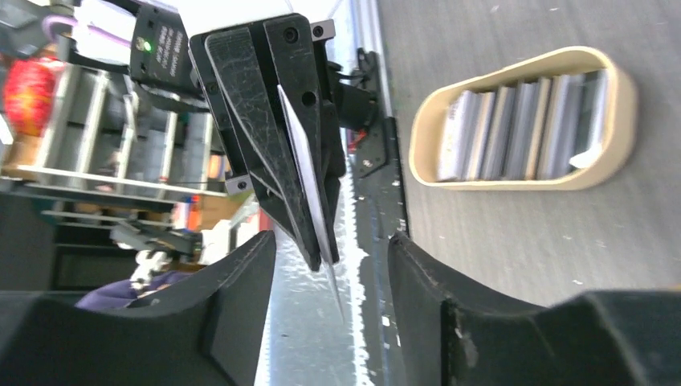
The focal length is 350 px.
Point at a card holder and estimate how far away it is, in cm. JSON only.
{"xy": [571, 60], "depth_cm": 25.9}
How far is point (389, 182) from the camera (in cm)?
47.7
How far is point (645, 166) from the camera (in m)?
0.237
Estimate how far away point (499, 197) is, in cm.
33.0
